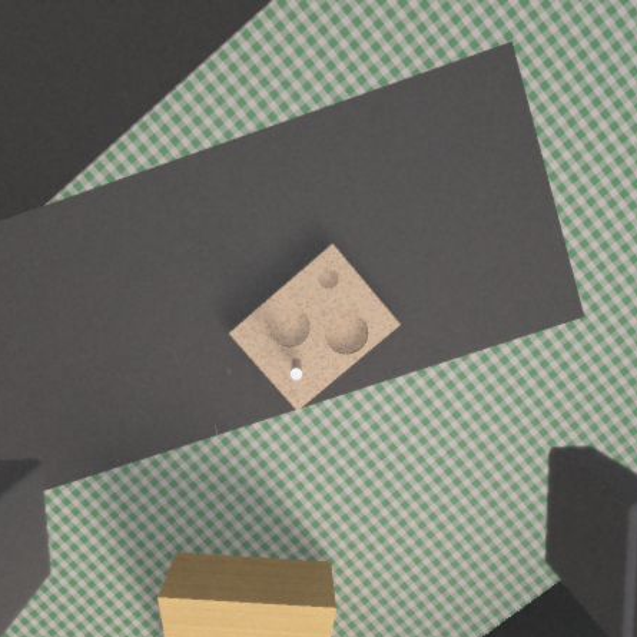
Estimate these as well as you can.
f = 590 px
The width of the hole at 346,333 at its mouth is 3.3cm.
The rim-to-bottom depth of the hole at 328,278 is 0.3cm.
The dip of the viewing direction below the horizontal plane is 84°.
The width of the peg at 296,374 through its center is 0.8cm.
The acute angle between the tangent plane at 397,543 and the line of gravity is 90°.
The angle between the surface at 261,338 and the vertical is 90°.
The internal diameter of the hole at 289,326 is 3.1cm.
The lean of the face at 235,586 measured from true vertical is 0°.
